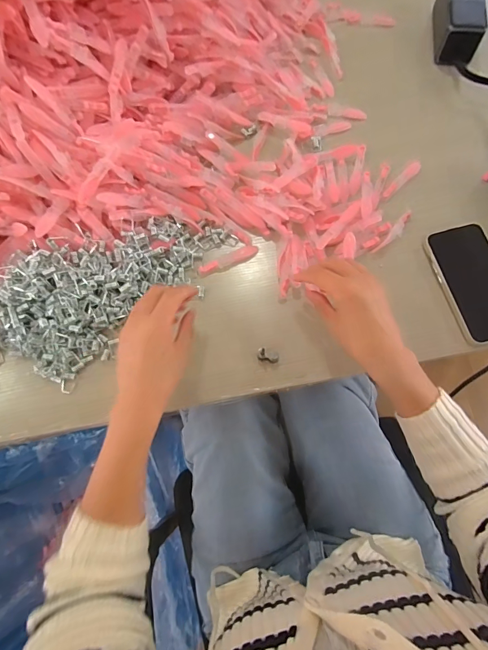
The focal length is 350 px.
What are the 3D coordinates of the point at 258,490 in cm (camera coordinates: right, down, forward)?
(1.9, 21.2, 43.8)

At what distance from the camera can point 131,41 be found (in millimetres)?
467

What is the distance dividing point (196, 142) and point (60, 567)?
498 mm

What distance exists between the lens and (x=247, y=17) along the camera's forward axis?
0.515 meters

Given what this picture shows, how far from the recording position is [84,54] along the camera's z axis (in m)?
0.428

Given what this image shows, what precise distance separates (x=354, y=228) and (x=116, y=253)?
0.289m

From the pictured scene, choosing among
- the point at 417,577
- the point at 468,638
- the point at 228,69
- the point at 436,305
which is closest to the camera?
the point at 468,638

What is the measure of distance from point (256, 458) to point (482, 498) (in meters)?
0.239

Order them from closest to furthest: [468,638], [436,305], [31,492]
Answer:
[468,638] < [436,305] < [31,492]

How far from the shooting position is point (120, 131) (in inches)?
17.30

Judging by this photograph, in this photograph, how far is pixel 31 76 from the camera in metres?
0.440

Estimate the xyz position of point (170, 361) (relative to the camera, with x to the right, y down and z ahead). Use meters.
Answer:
(-0.068, 0.035, 0.335)

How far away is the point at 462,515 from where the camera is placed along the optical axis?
312 mm

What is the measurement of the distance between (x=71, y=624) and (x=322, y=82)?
2.218 feet

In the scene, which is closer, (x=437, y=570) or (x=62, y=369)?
(x=62, y=369)

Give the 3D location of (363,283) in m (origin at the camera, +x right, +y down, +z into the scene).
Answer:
(0.113, -0.039, 0.327)

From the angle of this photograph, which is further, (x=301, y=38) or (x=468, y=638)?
(x=301, y=38)

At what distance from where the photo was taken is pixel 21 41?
1.413 feet

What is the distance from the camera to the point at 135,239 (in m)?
0.432

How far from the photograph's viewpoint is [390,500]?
0.440 metres

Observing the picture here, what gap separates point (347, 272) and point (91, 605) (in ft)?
1.172

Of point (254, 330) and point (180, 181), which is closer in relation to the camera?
point (254, 330)

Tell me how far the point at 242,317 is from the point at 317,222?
15.6 centimetres
